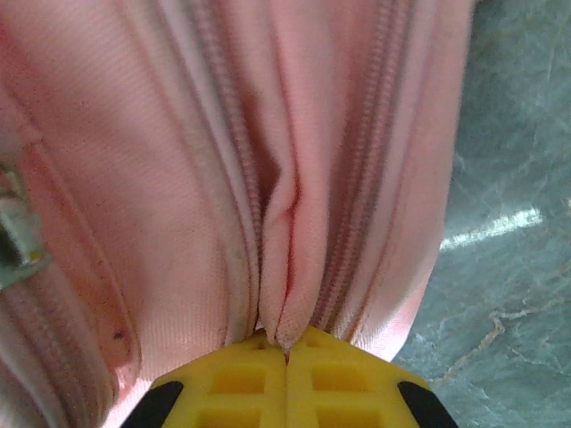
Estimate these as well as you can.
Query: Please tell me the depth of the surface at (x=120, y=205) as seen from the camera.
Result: 8.8 centimeters
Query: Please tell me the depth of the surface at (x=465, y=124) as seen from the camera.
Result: 11.4 centimeters
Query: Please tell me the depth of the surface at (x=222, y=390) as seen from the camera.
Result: 6.8 centimeters
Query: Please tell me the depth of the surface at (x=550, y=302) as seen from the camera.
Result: 13.0 centimeters
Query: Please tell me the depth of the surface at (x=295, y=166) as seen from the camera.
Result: 8.0 centimeters
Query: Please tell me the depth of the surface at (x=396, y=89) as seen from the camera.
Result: 8.4 centimeters
